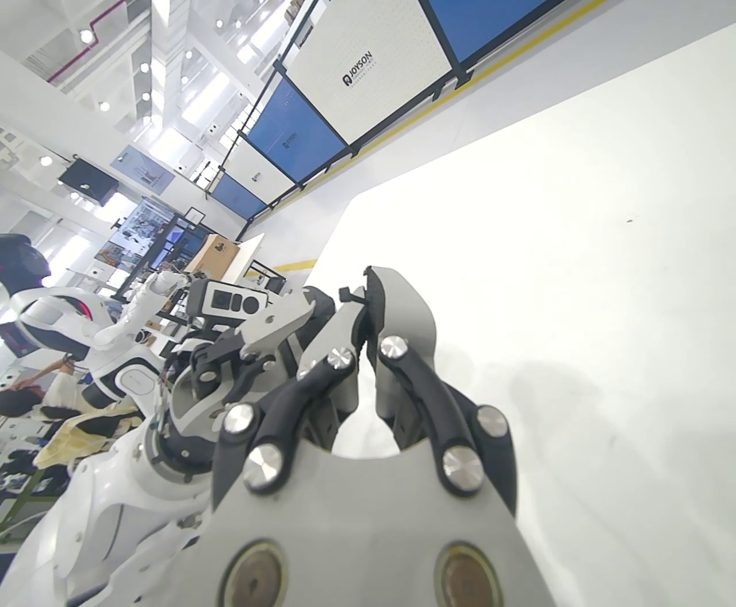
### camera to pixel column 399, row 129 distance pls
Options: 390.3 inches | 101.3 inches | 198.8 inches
101.3 inches

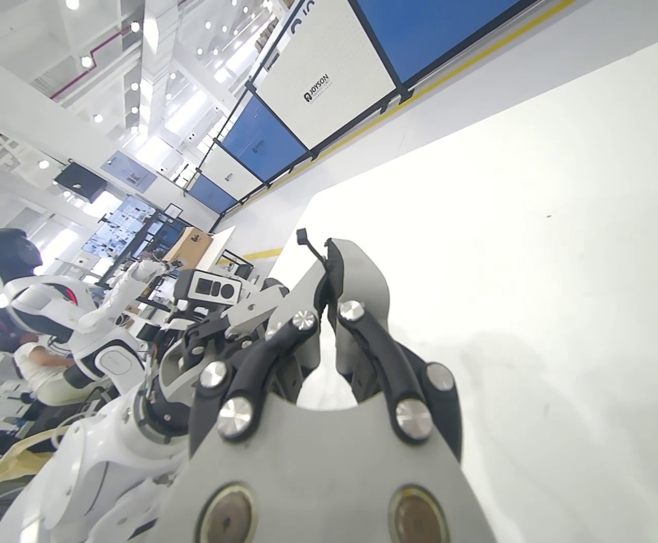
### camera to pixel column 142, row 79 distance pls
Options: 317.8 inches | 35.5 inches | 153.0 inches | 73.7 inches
153.0 inches

